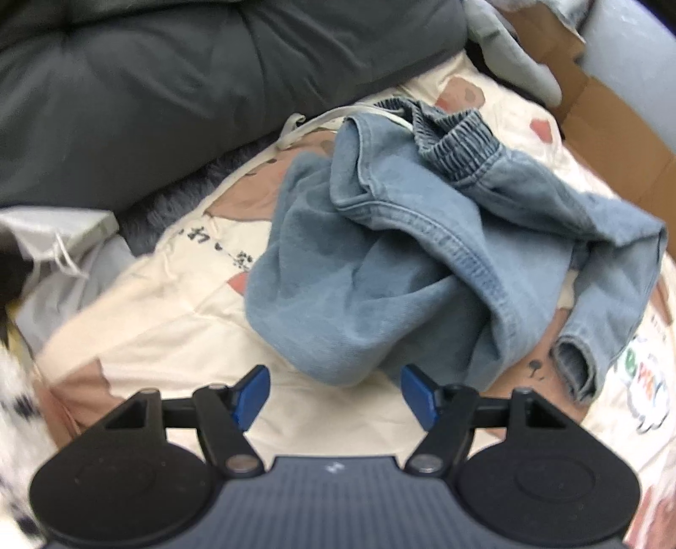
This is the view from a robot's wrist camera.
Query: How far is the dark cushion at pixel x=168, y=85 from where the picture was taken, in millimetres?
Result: ~195 mm
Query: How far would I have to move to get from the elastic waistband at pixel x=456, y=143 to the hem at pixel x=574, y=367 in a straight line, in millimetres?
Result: ~242 mm
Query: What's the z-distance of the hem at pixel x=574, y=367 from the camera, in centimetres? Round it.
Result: ~24 cm
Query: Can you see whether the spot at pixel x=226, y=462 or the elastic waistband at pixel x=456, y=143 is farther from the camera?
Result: the elastic waistband at pixel x=456, y=143
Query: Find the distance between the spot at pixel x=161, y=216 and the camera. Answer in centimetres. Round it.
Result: ~28 cm
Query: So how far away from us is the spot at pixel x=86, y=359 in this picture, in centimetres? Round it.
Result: ~17 cm
